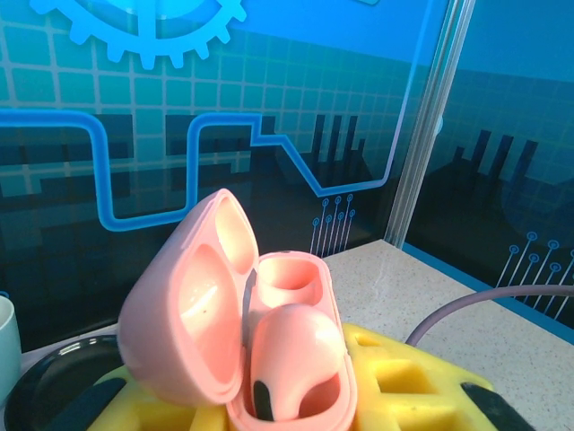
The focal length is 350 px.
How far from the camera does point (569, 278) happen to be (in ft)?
2.079

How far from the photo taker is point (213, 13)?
1.399ft

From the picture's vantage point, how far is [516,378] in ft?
1.640

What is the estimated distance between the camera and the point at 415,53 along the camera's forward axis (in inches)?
27.34

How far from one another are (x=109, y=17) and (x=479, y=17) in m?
0.672

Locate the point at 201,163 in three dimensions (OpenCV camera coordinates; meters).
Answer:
(-0.121, -0.072, 0.494)

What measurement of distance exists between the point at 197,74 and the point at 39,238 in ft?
0.888

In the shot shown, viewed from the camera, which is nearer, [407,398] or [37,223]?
[407,398]

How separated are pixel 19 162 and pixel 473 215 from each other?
2.588ft

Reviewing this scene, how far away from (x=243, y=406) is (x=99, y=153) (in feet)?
1.369

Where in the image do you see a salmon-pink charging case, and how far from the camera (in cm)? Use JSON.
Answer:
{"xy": [179, 314], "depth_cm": 5.4}

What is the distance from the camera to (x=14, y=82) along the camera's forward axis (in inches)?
13.15

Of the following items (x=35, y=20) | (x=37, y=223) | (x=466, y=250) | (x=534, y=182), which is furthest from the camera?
(x=466, y=250)

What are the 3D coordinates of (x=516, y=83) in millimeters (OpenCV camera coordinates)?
(431, -248, 650)

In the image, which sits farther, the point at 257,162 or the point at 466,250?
the point at 466,250

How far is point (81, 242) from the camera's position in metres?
0.430

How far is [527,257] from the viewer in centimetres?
68.1

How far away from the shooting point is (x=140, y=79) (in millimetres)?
403
